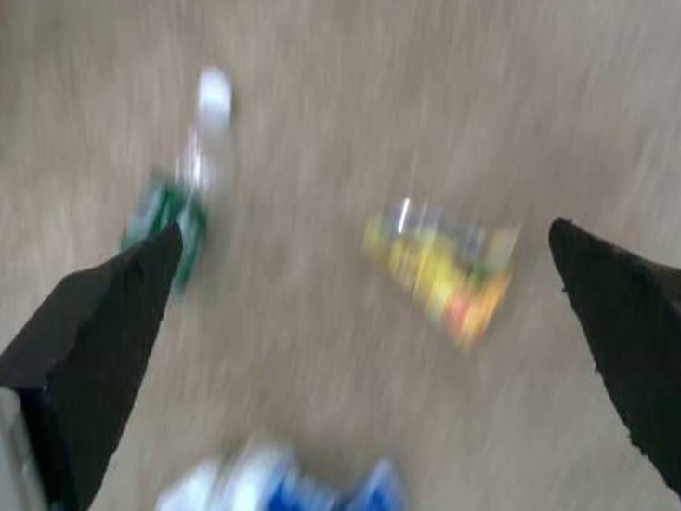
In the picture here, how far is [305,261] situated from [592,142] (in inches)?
9.05

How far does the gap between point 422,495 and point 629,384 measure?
237mm

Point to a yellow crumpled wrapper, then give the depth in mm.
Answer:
[443,268], 319 mm

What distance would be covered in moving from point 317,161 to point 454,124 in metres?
0.12

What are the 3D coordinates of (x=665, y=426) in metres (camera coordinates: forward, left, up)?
(0.089, -0.064, -0.025)

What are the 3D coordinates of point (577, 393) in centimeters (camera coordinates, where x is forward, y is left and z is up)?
(30.1, -15.7, -6.9)

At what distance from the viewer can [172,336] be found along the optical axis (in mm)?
390

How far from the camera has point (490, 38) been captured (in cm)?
37.2

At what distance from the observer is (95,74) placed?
1.609ft

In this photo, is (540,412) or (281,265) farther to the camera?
(281,265)

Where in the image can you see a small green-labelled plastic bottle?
[173, 212]

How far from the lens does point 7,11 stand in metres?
0.56

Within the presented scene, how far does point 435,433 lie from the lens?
1.045 ft

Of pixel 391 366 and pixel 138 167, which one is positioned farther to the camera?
pixel 138 167

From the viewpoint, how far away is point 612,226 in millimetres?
317

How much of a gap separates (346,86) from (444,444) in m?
0.24

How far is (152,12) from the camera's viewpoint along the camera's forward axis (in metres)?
0.49

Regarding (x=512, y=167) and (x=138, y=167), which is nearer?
(x=512, y=167)

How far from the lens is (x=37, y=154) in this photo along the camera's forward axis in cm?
48.6

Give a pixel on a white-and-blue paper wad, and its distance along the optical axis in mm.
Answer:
[284,491], 278 mm
